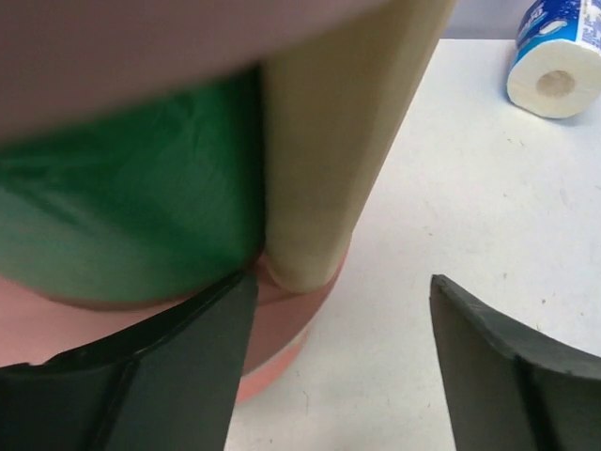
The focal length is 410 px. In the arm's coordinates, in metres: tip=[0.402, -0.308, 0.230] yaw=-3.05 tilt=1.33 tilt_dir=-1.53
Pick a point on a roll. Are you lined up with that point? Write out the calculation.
Roll: pixel (560, 74)
Spot straight below the gripper: (329, 297)
Gap right in the image ≈ 0.267 m
Gap up in the image ≈ 0.305 m
Image right, in the arm's axes = (cos(yaw), sin(yaw)) = (cos(-3.05), sin(-3.05)) = (-0.996, -0.091)
Image up, in the arm's axes = (-sin(yaw), cos(yaw)) = (0.091, -0.996)
Move = gap right * image right + gap up * image up = 0.267 * (-0.996, -0.091) + 0.305 * (0.091, -0.996) = (-0.238, -0.328) m
Goal = tip + move = (0.402, -0.308) + (-0.238, -0.328) = (0.164, -0.636) m
Length of the move = sqrt((-0.238)^2 + (-0.328)^2) = 0.405 m
Lined up (within 0.02 m)? 0.405 >= 0.02, so no
